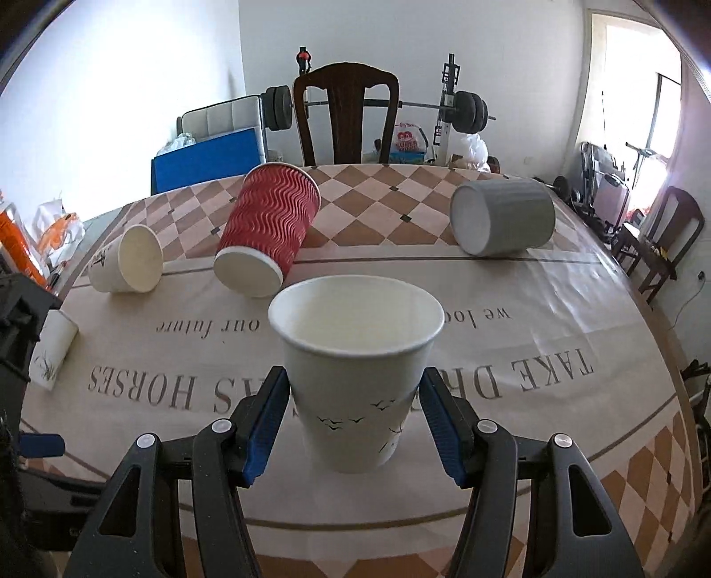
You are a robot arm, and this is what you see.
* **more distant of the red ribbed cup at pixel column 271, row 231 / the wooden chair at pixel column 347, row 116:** the wooden chair
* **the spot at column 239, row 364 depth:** 19.3 cm
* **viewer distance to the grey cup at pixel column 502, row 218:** 22.1 cm
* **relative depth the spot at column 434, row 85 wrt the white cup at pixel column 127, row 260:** 132.6 cm
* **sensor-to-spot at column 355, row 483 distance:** 13.9 cm
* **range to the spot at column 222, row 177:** 88.4 cm
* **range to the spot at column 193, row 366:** 19.0 cm
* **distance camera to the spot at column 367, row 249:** 28.0 cm
